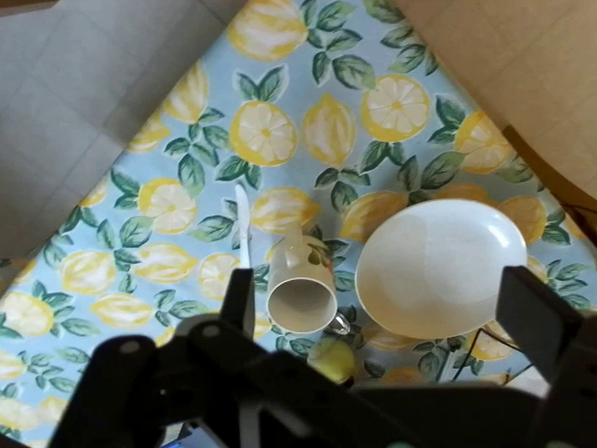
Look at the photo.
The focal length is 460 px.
I need the width of the mug. (Unit: centimeters)
Answer:
Around 7 centimetres.
The mug, length end to end? (Unit: centimeters)
Answer:
Around 12 centimetres.
